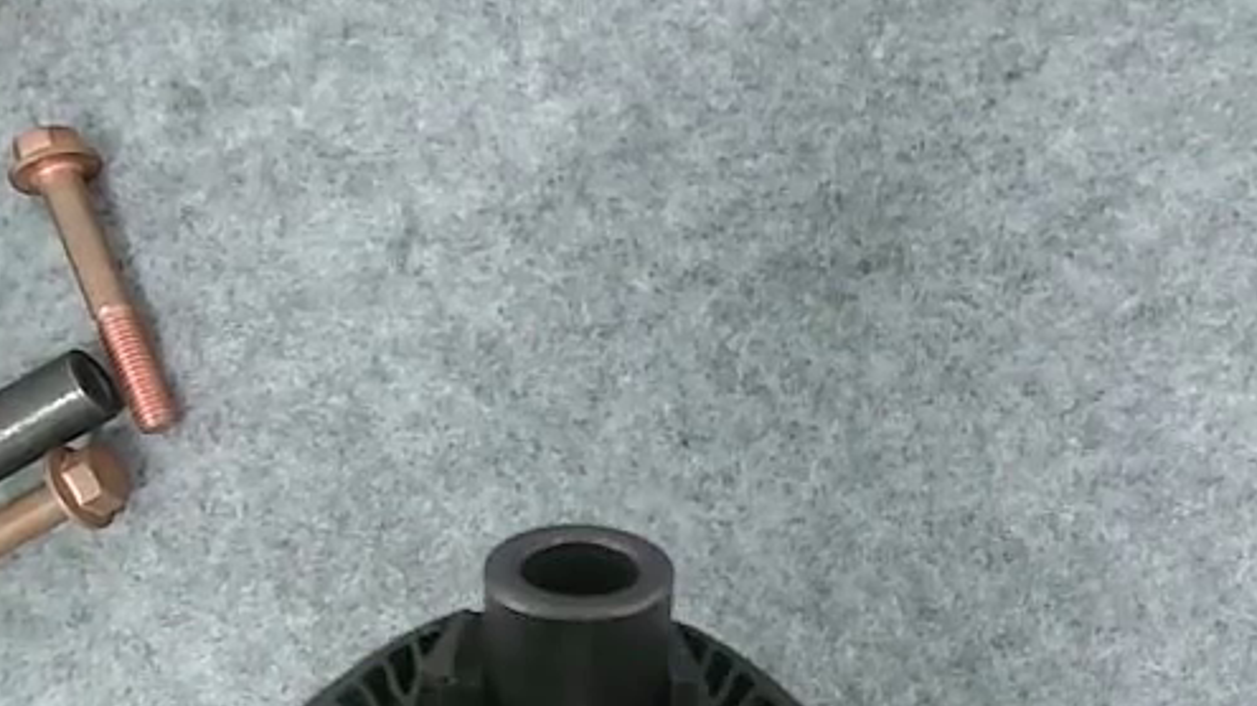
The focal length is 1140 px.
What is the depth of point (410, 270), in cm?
26.8
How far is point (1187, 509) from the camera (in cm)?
24.7
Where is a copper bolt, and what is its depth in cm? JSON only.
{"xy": [57, 163], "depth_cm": 26.5}
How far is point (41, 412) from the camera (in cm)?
25.5
